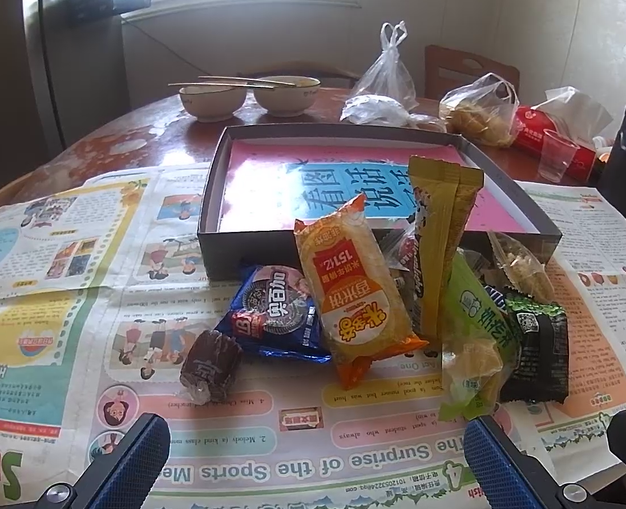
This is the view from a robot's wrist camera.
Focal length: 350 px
Report the depth value at the box near (527, 199). Answer in millimeters. Reply in plain English. Answer: The camera is separated from the box near (527, 199) by 310 mm.
Report the depth value at the surface at (263, 209). Answer in millimeters. Reply in plain English. Answer: The camera is separated from the surface at (263, 209) by 302 mm.
Report the depth value at the surface at (393, 401). Answer in millimeters. Reply in plain English. Answer: The camera is separated from the surface at (393, 401) by 177 mm.
Report the depth value at the surface at (516, 302). Answer in millimeters. Reply in plain English. Answer: The camera is separated from the surface at (516, 302) by 196 mm.
Report the depth value at the surface at (106, 464). Answer in millimeters. Reply in plain English. Answer: The camera is separated from the surface at (106, 464) by 69 mm.
Report the depth value at the surface at (87, 59). Answer in millimeters. Reply in plain English. Answer: The camera is separated from the surface at (87, 59) by 809 mm.
dist the surface at (87, 59) to the box near (527, 199) (millimeters)? Reply in plain English. Answer: As the crow flies, the surface at (87, 59) to the box near (527, 199) is 1187 mm.
What depth would a depth sensor at the camera report for the surface at (118, 462) (millimeters)? Reply in plain English. Answer: The depth of the surface at (118, 462) is 71 mm.
